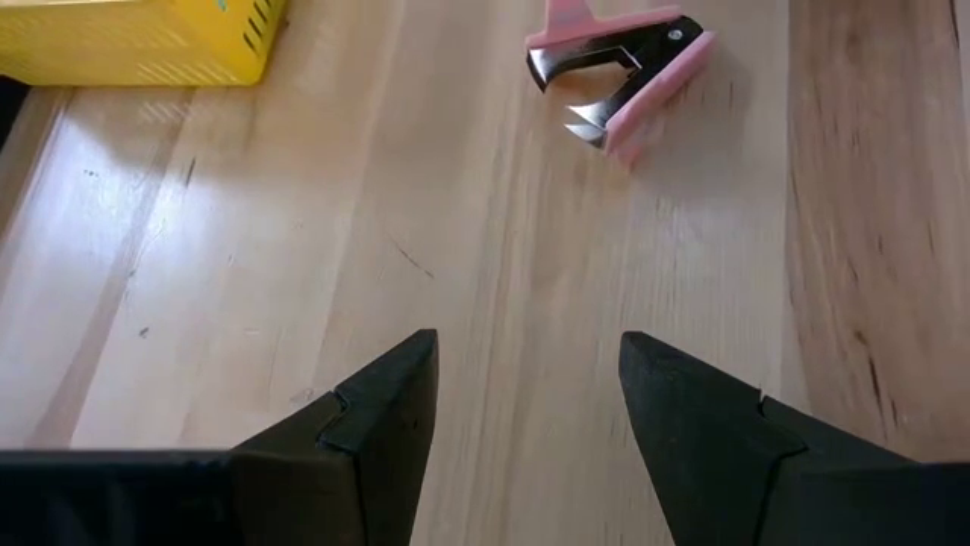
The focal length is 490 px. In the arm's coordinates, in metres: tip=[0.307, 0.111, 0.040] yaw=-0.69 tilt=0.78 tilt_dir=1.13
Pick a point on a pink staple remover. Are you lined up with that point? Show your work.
Pink staple remover: pixel (655, 40)
Spot straight below the gripper: (552, 390)
Error right in the image: about 0.039 m
Error up in the image: about 0.100 m
Image right, in the arm's axes = (cos(yaw), sin(yaw)) = (cos(-0.69), sin(-0.69)) = (0.771, -0.637)
Image up, in the arm's axes = (-sin(yaw), cos(yaw)) = (0.637, 0.771)
Move = error right * image right + error up * image up = 0.039 * (0.771, -0.637) + 0.100 * (0.637, 0.771) = (0.094, 0.052) m
Target = tip + move = (0.307, 0.111) + (0.094, 0.052) = (0.401, 0.163) m
Distance to move = sqrt(0.094^2 + 0.052^2) = 0.107 m
Lined up (within 0.02 m)? 0.107 >= 0.02, so no
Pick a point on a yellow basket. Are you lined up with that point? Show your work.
Yellow basket: pixel (76, 43)
Spot straight below the gripper: (552, 390)
Error right in the image: about -0.162 m
Error up in the image: about 0.123 m
Image right, in the arm's axes = (cos(yaw), sin(yaw)) = (cos(-0.69), sin(-0.69)) = (0.771, -0.637)
Image up, in the arm's axes = (-sin(yaw), cos(yaw)) = (0.637, 0.771)
Move = error right * image right + error up * image up = -0.162 * (0.771, -0.637) + 0.123 * (0.637, 0.771) = (-0.047, 0.198) m
Target = tip + move = (0.307, 0.111) + (-0.047, 0.198) = (0.260, 0.309) m
Distance to move = sqrt((-0.047)^2 + 0.198^2) = 0.204 m
Lined up (within 0.02 m)? 0.204 >= 0.02, so no
